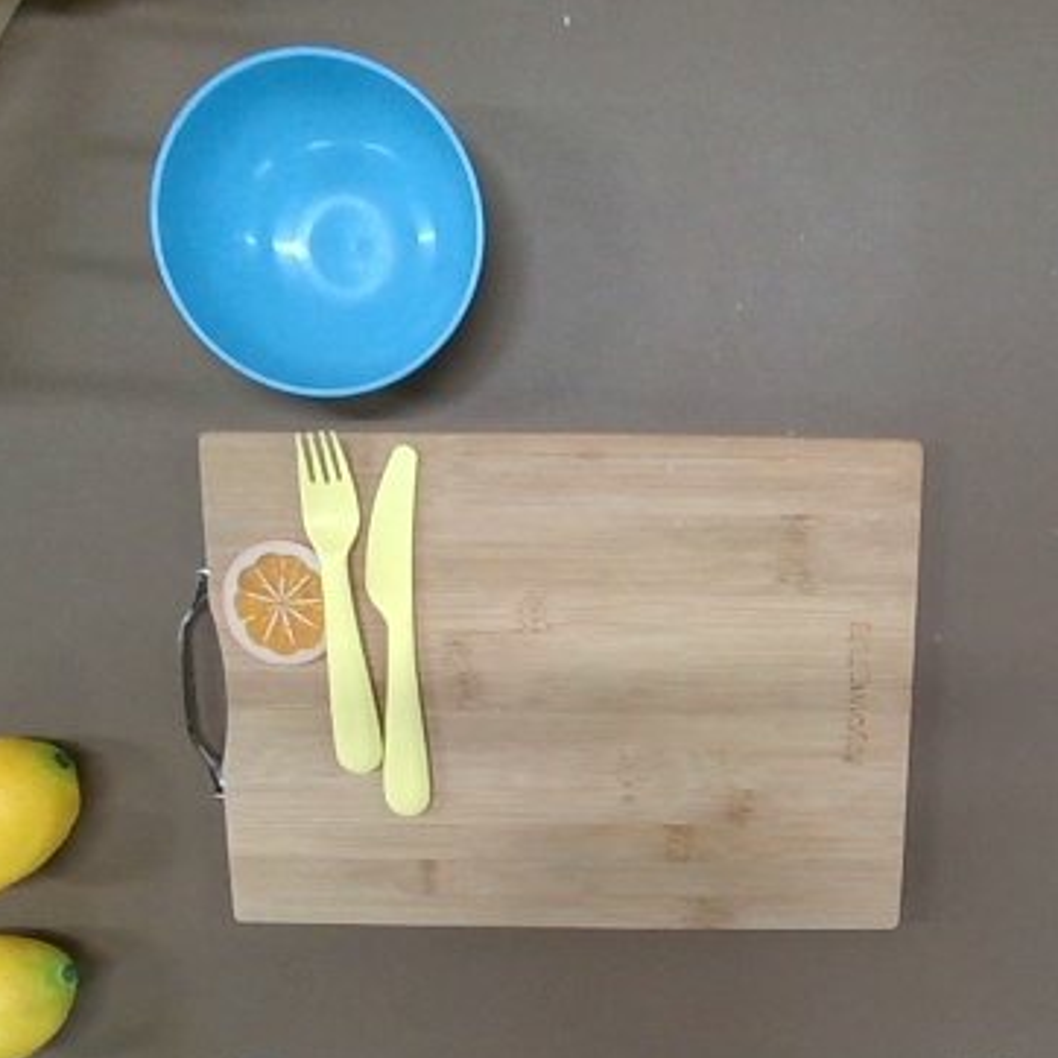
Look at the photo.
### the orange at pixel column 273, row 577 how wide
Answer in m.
0.045 metres.

